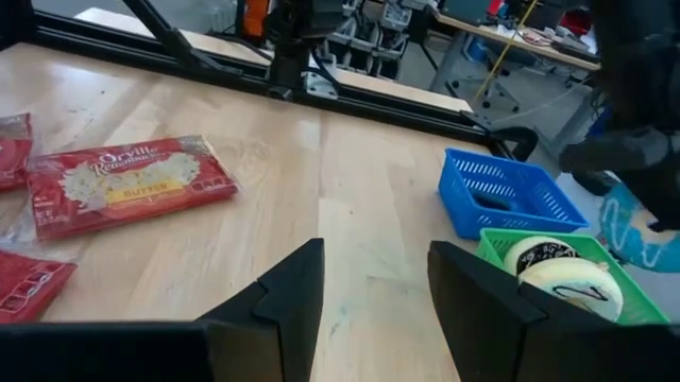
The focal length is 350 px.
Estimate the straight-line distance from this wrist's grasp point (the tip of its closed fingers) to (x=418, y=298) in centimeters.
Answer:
23.3

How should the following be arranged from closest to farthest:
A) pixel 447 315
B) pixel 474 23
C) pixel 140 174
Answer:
pixel 447 315, pixel 140 174, pixel 474 23

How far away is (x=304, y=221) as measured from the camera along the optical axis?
35.5 centimetres

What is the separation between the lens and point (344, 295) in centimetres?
30.1

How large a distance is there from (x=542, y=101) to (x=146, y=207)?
160.38 inches

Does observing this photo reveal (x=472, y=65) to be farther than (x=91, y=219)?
Yes

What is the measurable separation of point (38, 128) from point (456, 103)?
2.158ft

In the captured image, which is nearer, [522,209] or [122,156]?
[122,156]

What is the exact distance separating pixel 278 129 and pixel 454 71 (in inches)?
136.48

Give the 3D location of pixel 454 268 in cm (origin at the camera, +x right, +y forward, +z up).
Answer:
(2.8, 8.5, -1.9)

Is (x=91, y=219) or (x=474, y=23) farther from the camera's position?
(x=474, y=23)

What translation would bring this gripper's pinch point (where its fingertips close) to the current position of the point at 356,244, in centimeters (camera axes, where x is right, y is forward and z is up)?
(0.4, 24.1, -3.4)

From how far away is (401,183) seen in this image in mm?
452

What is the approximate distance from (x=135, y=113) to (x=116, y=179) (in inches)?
5.87

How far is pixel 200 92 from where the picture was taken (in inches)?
19.21

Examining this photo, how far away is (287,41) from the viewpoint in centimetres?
47.8

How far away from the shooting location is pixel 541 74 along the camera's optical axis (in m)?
4.330

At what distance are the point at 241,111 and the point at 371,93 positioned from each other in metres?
0.227

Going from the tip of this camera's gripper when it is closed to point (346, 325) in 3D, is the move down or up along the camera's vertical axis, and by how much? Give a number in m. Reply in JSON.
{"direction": "down", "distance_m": 0.090}

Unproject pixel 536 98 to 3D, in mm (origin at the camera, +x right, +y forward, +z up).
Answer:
(2034, 3580, 998)

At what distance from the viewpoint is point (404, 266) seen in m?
0.344

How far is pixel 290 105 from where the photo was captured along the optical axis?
0.527 meters

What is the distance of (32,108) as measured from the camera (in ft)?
1.224

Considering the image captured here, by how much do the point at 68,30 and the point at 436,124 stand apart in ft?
1.881

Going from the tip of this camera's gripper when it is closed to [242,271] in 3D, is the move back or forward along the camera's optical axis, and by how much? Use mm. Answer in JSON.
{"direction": "forward", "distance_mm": 184}

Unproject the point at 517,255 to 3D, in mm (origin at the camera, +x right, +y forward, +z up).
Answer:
(165, 320, -58)

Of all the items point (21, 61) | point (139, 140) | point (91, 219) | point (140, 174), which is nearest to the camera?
point (91, 219)
